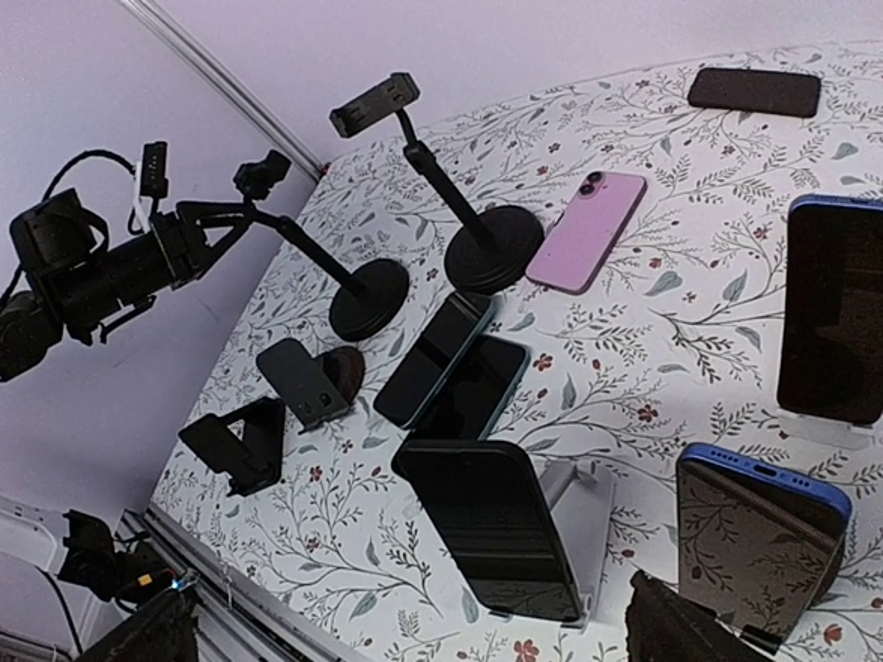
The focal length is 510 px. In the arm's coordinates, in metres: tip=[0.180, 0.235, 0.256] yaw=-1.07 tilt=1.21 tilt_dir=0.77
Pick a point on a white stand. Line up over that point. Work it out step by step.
White stand: at (579, 497)
Spot straight below the gripper: (650, 651)
Offset right in the image ≈ -0.027 m
Offset up in the image ≈ 0.114 m
Image right, in the arm's axes = (cos(yaw), sin(yaw)) = (cos(-1.07), sin(-1.07)) = (0.480, -0.877)
Image up, in the arm's axes = (-sin(yaw), cos(yaw)) = (0.877, 0.480)
Move = offset right × image right + offset up × image up = -0.027 × (0.480, -0.877) + 0.114 × (0.877, 0.480) = (0.087, 0.078) m
New position = tip + move = (0.180, 0.235) + (0.087, 0.078) = (0.267, 0.313) m
Length of the move = √(0.087² + 0.078²) = 0.117 m
Lined up already (within 0.02 m)? 0.117 ≥ 0.02, so no
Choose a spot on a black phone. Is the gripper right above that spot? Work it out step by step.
Black phone: at (456, 324)
Spot straight below the gripper: (650, 651)
Offset right in the image ≈ -0.105 m
Offset up in the image ≈ 0.312 m
Image right, in the arm's axes = (cos(yaw), sin(yaw)) = (cos(-1.07), sin(-1.07)) = (0.480, -0.877)
Image up, in the arm's axes = (-sin(yaw), cos(yaw)) = (0.877, 0.480)
Move = offset right × image right + offset up × image up = -0.105 × (0.480, -0.877) + 0.312 × (0.877, 0.480) = (0.223, 0.242) m
New position = tip + move = (0.180, 0.235) + (0.223, 0.242) = (0.403, 0.477) m
Length of the move = √(0.223² + 0.242²) = 0.329 m
Lined up (within 0.02 m)? 0.329 ≥ 0.02, so no
